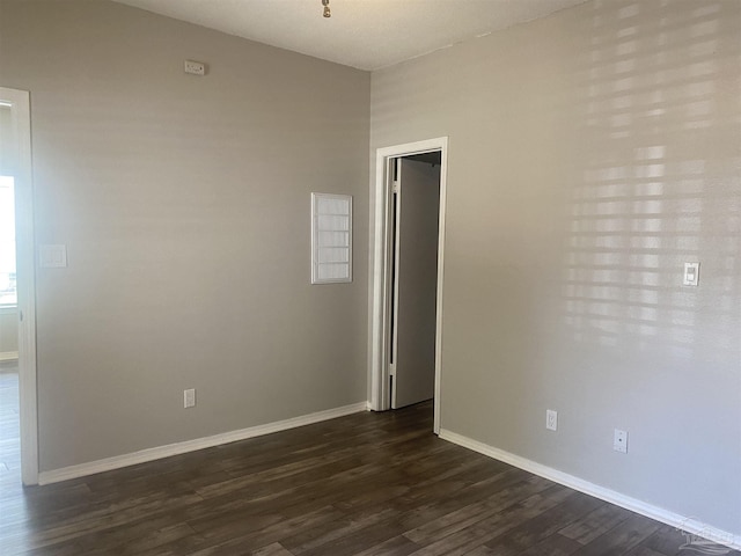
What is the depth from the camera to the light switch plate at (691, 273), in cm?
247.5
